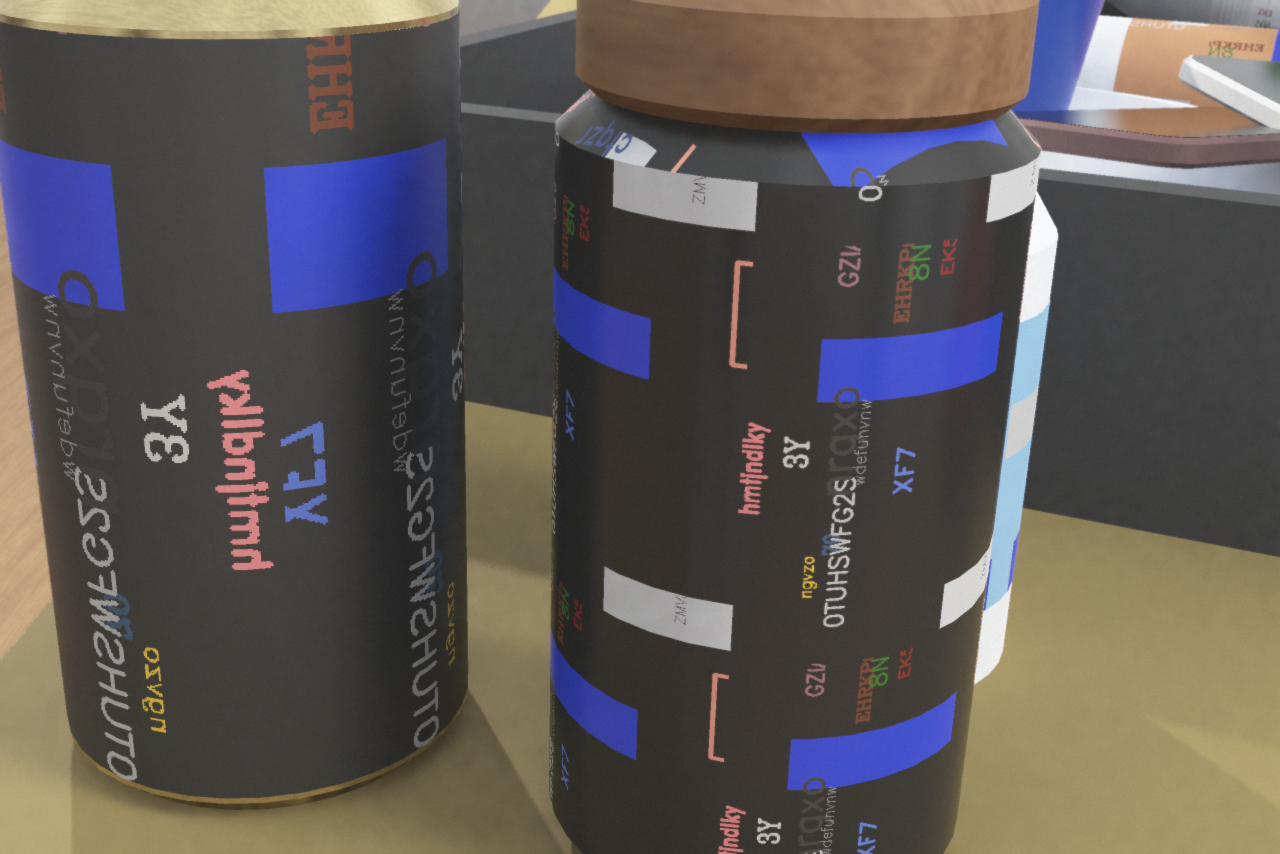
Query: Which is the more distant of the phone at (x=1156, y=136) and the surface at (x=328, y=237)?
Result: the phone at (x=1156, y=136)
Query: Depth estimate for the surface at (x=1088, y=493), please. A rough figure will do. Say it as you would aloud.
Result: thirty-five centimetres
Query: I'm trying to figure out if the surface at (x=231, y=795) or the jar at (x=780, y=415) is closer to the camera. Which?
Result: the jar at (x=780, y=415)
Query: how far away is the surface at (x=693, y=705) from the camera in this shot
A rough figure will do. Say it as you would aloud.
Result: twenty centimetres
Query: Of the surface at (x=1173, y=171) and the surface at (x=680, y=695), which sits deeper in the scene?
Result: the surface at (x=1173, y=171)
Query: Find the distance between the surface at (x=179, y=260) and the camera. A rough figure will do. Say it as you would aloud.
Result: twenty centimetres
